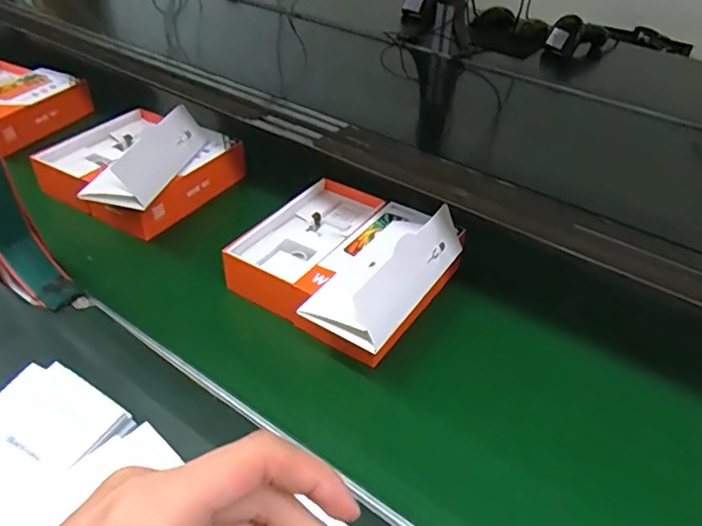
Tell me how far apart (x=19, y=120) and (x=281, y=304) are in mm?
530

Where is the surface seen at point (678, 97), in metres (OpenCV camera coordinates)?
(0.784, -0.396, 1.356)

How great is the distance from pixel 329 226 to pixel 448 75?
67.9cm

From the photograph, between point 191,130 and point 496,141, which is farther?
point 496,141

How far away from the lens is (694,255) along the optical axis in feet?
2.289

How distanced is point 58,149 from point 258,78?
123.2 cm

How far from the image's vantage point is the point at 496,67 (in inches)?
48.50

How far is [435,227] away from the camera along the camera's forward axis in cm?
55.0

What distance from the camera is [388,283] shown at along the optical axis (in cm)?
48.9

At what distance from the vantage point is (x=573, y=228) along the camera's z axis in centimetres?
72.7

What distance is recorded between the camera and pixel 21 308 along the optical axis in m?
0.595

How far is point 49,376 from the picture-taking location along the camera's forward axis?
413 millimetres

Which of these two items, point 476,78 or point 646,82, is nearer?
point 476,78

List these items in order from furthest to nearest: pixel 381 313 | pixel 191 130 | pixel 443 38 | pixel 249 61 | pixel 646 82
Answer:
1. pixel 249 61
2. pixel 646 82
3. pixel 443 38
4. pixel 191 130
5. pixel 381 313

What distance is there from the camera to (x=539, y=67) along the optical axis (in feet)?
4.186

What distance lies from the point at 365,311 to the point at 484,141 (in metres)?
0.975

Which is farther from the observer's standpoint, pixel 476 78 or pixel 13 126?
pixel 476 78

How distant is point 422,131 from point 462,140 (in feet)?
0.314

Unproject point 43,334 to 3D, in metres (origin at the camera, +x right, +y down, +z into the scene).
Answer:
(-0.319, 0.074, 0.587)

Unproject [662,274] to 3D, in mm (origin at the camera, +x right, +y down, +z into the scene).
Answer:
(378, 14, 688)

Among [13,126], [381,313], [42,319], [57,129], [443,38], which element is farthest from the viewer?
[443,38]

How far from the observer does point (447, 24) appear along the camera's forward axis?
45.70 inches

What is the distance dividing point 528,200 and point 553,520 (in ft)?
1.283
